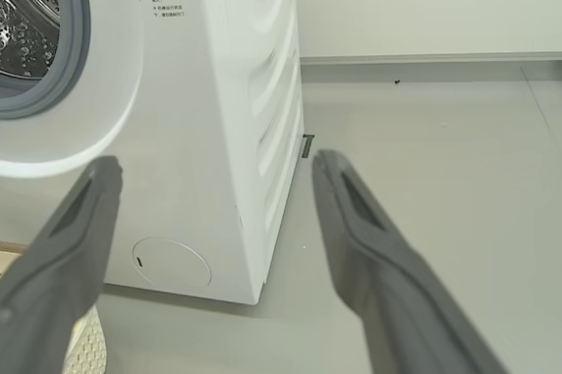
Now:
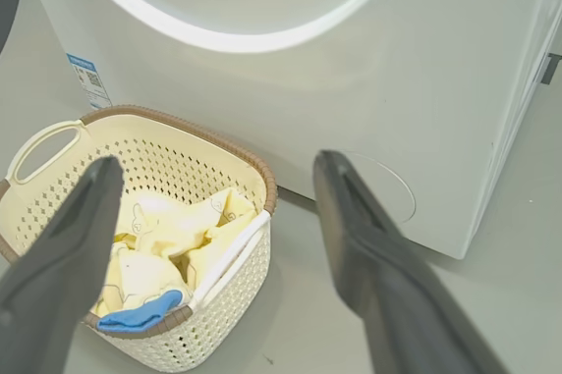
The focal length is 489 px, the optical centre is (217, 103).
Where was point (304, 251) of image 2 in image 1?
[136, 336]
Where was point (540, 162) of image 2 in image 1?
[308, 215]
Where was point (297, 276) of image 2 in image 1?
[134, 359]
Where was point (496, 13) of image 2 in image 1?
[201, 118]
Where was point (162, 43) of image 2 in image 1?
out of view
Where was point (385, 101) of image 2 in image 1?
[160, 191]
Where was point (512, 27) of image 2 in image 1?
[213, 126]
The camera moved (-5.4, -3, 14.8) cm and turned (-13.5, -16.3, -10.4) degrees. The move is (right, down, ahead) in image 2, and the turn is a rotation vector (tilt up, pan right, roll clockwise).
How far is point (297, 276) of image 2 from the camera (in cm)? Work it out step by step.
Same point in image 1: (134, 359)
Lens distortion: small
Corrected for the turn = (134, 359) rotated by (13.5, 16.3, 10.4) degrees = (244, 218)
Disparity in y = 218 − 276 = -58 px
Pixels from centre = 218 − 103 = 115 px
Depth = (focal length × move down − pixels from centre × move ahead) ÷ disparity = (489 × (-3) − 115 × 14.8) ÷ (-58) = (-1467 − 1702) ÷ (-58) = -3169 ÷ (-58) = 54.6 cm
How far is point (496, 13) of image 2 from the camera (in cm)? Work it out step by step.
Same point in image 1: (201, 118)
Lens distortion: small
Corrected for the turn = (201, 118) rotated by (13.5, 16.3, 10.4) degrees = (352, 10)
Disparity in x = 352 − 496 = -144 px
Pixels from centre = 352 − 217 = 135 px
Depth = (focal length × move right − pixels from centre × move ahead) ÷ disparity = (489 × (-5.4) − 135 × 14.8) ÷ (-144) = (-2640.6 − 1998) ÷ (-144) = -4638.6 ÷ (-144) = 32.2 cm
